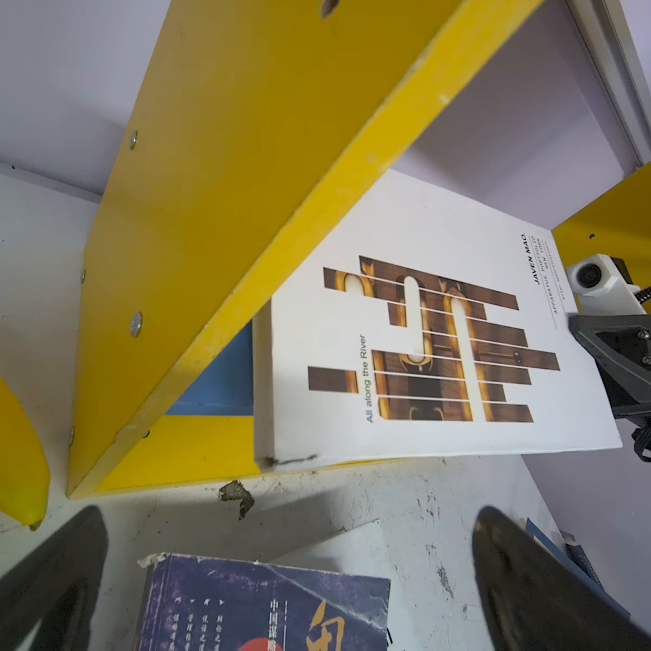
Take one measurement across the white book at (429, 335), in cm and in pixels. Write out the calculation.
True size ~ 15.7 cm
Endpoints: (418, 181), (438, 456)
Size in pixels = sqrt((438 - 418)**2 + (456 - 181)**2) = 276 px
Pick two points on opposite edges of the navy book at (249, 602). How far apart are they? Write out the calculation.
True size ~ 14.8 cm
Endpoints: (143, 602), (388, 602)
Size in pixels = 388 - 143 = 245 px
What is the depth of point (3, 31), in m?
0.275
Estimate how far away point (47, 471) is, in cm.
19.1
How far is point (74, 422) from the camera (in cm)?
24.9
